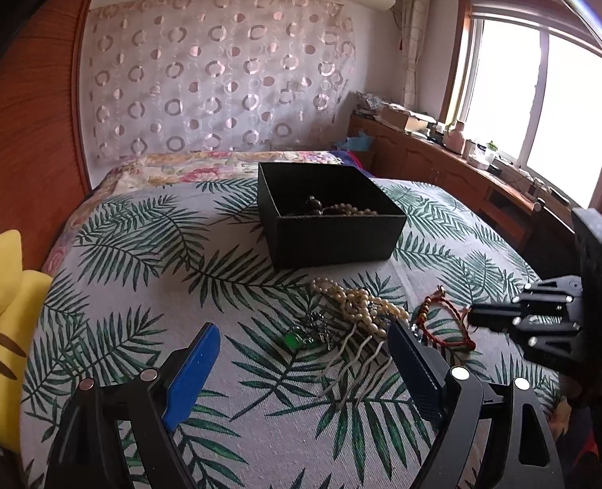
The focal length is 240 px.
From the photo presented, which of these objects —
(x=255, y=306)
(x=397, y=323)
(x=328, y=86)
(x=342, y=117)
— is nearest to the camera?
(x=397, y=323)

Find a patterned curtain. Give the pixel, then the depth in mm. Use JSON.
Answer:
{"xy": [217, 80], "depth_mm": 1540}

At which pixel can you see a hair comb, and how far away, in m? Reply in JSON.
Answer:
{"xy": [356, 358], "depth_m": 0.150}

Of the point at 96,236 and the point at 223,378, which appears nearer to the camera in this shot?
the point at 223,378

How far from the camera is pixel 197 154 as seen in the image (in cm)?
123.6

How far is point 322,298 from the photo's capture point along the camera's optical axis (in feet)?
0.658

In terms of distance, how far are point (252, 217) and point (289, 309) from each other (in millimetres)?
137

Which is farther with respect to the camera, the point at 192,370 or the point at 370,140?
the point at 370,140

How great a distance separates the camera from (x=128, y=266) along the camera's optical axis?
0.196 meters

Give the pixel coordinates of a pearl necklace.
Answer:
[360,302]

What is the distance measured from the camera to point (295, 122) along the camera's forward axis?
1.977 metres

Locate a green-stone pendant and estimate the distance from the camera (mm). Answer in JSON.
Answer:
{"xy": [295, 340], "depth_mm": 164}

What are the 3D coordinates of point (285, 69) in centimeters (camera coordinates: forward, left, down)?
(164.8, 13.5, -146.5)

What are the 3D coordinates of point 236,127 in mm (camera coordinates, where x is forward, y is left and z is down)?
(1846, 539, -993)

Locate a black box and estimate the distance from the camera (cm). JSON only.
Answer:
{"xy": [328, 223], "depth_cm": 19.8}

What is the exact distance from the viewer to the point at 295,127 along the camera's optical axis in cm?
200.8

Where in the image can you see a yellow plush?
(7, 322)

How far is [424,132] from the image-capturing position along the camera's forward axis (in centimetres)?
159.1

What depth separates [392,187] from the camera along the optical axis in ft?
1.410

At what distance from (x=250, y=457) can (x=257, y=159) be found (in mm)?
1349

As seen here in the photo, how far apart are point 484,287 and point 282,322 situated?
0.247 metres

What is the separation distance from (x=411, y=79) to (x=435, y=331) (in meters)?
2.307

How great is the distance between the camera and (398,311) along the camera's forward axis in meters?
0.169
